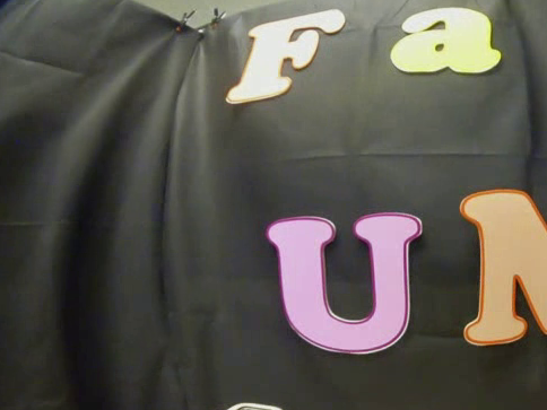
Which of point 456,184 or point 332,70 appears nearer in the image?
point 456,184

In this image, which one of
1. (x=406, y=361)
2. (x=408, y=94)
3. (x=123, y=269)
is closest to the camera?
(x=406, y=361)

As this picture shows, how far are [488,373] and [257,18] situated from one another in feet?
3.821

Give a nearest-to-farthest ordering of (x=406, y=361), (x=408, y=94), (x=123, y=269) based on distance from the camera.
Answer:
(x=406, y=361), (x=408, y=94), (x=123, y=269)

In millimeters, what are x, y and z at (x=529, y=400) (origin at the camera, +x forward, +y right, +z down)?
(447, 448, 412)

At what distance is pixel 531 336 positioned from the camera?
46.6 centimetres

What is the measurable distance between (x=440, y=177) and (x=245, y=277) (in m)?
0.445

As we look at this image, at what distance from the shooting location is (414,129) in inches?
25.05

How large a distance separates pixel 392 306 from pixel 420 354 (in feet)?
0.376

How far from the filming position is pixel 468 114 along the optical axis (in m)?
0.593

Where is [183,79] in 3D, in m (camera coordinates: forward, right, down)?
(0.985, -0.294, -0.411)

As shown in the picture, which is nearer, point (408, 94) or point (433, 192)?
point (433, 192)

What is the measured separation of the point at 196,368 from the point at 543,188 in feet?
2.750

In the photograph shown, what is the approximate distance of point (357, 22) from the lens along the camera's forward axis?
2.548ft

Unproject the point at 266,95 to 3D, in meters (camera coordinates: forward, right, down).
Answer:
(0.831, -0.037, -0.291)

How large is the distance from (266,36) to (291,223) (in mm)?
597

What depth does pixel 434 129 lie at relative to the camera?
0.617 metres

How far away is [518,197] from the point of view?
0.510 meters

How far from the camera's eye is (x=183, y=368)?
0.744m

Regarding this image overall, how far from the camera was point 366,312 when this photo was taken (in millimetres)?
618

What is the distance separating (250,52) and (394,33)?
14.70 inches

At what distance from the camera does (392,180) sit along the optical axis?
0.634 meters

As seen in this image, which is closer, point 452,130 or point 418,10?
point 452,130
